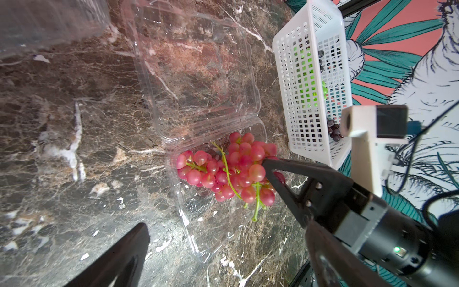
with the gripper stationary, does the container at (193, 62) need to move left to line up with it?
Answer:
No.
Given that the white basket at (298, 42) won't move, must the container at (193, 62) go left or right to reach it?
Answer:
Right.
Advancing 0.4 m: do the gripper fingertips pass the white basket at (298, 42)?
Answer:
Yes.
